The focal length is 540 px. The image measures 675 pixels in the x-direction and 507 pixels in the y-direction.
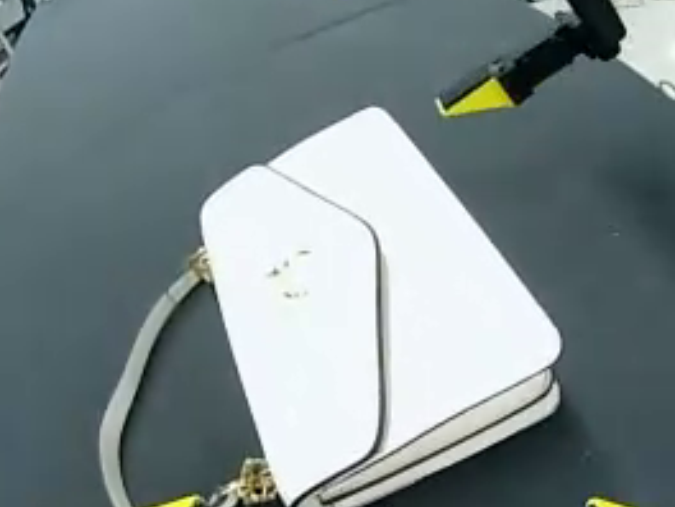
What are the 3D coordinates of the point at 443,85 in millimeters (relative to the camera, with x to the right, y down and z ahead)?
(84, -140, 426)

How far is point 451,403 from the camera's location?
0.20m

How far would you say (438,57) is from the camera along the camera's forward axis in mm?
458

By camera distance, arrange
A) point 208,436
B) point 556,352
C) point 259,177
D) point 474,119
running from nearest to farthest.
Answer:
point 556,352 → point 208,436 → point 259,177 → point 474,119

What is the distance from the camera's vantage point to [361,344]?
22.4 centimetres

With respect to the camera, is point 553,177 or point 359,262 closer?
point 359,262

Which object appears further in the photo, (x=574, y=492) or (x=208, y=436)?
(x=208, y=436)

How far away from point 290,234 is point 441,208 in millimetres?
77

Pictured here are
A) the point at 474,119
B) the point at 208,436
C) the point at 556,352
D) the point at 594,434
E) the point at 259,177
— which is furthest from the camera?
the point at 474,119

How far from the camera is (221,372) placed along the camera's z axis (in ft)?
1.02

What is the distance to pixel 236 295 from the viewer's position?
0.27 metres

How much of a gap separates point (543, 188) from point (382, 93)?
0.566ft

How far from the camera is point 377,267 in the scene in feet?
0.80

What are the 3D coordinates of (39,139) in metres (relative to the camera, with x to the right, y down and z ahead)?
(-0.384, -0.156, 0.614)

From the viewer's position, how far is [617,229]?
0.30 meters

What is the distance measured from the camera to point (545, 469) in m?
0.22

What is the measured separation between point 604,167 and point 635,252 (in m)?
0.07

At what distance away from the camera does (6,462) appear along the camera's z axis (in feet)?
1.04

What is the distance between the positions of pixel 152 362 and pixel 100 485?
8.6cm

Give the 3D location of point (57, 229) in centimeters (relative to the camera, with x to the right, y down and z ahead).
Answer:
(-26.6, -3.0, 46.6)

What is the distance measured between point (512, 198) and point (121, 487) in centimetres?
29.8

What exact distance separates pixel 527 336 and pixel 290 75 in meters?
0.38

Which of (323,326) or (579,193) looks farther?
(579,193)
